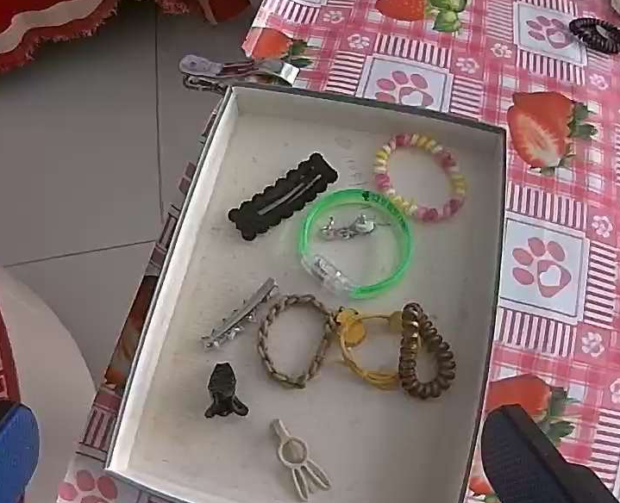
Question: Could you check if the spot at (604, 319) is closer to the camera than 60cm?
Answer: yes

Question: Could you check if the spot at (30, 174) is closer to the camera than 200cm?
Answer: yes

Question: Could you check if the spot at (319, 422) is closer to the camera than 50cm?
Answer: yes

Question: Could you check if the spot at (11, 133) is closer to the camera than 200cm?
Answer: yes

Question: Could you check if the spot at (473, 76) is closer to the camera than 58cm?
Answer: yes

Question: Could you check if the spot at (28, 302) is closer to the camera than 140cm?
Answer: yes

